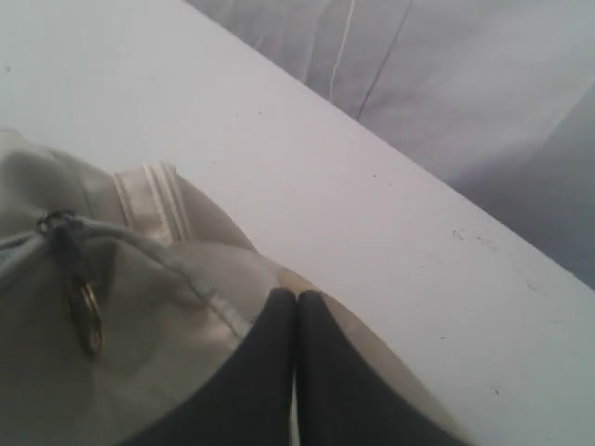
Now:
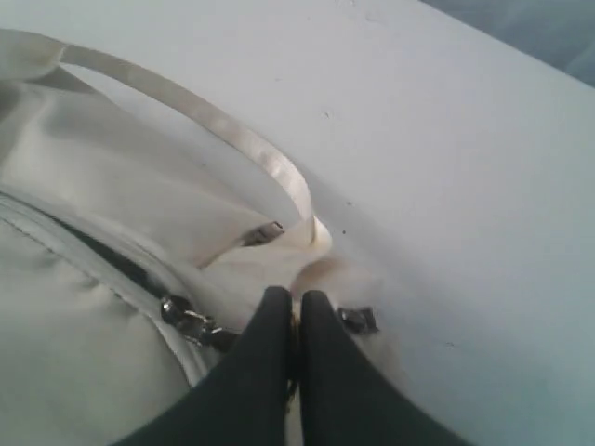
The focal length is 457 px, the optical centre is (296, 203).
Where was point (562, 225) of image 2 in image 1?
out of view
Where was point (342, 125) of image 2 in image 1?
[536, 410]
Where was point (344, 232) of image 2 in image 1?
out of view
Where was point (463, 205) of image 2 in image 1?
out of view
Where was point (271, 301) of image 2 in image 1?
on the gripper
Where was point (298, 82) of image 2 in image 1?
[486, 347]
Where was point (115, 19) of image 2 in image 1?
[301, 243]
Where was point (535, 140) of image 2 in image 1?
out of view
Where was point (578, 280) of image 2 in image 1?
out of view
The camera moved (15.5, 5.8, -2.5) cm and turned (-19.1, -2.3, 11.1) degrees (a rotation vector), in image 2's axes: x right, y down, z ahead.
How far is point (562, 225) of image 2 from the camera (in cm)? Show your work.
Same point in image 1: out of view, so can't triangulate
Depth by eye: about 34.7 cm
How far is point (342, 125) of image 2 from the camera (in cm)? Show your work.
Same point in image 1: (536, 410)
Lens distortion: small
Without the rotation = (536, 410) rotated by (19.1, 2.3, -11.1) degrees = (561, 201)
Parallax in x = 561 - 342 = 219 px
Pixels from centre = 561 - 296 = 265 px
Depth = (focal length * move right - pixels from centre * move ahead) / parallax = (457 * 15.5 - 265 * (-2.5)) / 219 = (7083.5 - (-662.5)) / 219 = 7746 / 219 = 35.4 cm
